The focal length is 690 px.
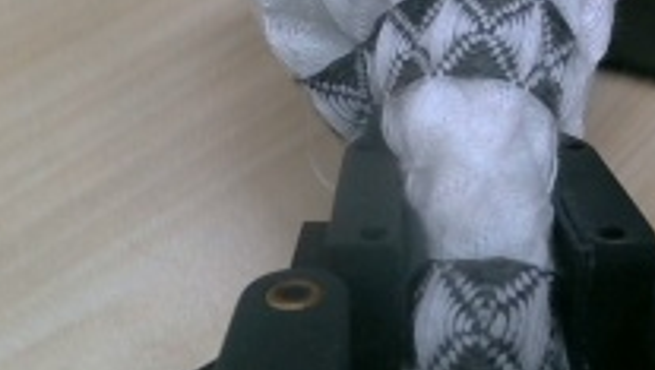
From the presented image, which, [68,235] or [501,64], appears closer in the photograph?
[501,64]

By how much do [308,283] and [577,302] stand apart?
0.099 ft

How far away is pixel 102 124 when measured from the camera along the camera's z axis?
17.0 cm

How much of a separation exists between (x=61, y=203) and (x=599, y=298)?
12.7 cm

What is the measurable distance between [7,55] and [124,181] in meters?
0.044

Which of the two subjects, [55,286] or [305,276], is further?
[55,286]

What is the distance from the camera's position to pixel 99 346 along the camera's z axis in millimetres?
154

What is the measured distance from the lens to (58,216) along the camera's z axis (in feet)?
0.532

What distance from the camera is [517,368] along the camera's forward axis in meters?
0.074

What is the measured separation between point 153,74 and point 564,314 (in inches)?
4.97

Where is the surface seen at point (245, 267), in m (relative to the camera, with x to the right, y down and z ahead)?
(-0.018, 0.019, 0.161)

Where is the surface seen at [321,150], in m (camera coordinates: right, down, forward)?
(-0.001, -0.009, 0.171)

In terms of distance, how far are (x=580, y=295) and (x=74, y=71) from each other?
13.9 centimetres

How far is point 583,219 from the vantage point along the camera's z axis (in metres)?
0.078

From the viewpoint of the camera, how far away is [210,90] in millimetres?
174

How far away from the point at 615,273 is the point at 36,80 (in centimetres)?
14.6

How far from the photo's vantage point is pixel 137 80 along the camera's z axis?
0.570 ft

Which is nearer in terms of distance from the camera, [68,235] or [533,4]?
[533,4]

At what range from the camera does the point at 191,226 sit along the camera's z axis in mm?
163

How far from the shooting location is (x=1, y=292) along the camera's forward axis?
0.513ft

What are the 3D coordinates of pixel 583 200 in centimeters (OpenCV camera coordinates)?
(3.1, 0.2, 8.1)
